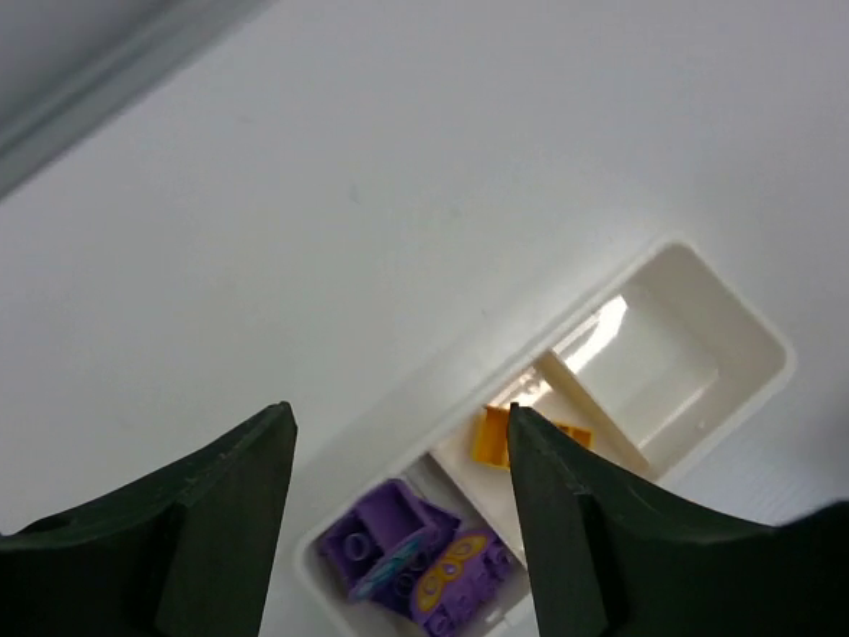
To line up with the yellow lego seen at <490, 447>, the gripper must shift right.
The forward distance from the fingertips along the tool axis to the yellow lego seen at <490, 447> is 77 millimeters.
